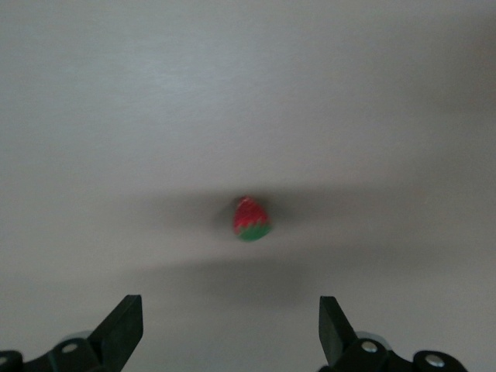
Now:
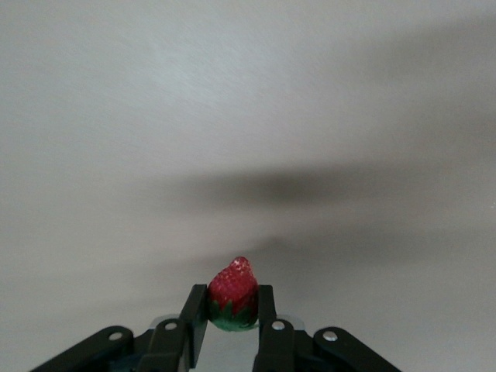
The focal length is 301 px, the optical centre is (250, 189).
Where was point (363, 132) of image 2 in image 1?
[312, 128]
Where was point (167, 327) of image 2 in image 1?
on the gripper
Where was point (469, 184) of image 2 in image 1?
[404, 180]
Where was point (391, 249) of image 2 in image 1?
[336, 237]
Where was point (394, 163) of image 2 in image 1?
[340, 157]
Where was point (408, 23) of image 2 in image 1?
[352, 35]
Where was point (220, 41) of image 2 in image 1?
[187, 36]
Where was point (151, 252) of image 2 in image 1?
[111, 229]
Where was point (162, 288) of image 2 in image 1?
[119, 266]
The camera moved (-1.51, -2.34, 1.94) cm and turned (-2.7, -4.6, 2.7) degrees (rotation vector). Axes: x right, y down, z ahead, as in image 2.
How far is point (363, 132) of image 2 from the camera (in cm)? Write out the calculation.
Match in image 1: (312, 128)
Lens distortion: small
Corrected for the turn = (312, 128) rotated by (2.7, 4.6, -2.7) degrees = (335, 108)
Parallax in x = 335 - 363 = -28 px
Pixels from centre = 335 - 250 = 85 px
Depth = (focal length × move right - pixels from centre × move ahead) / parallax = (301 × (-1.51) - 85 × 1.94) / (-28) = (-454.51 - 164.9) / (-28) = -619.41 / (-28) = 22.1 cm
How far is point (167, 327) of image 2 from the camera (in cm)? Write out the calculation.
Match in image 1: it moves with the camera, so can't triangulate
Estimated depth ≈ 11.6 cm
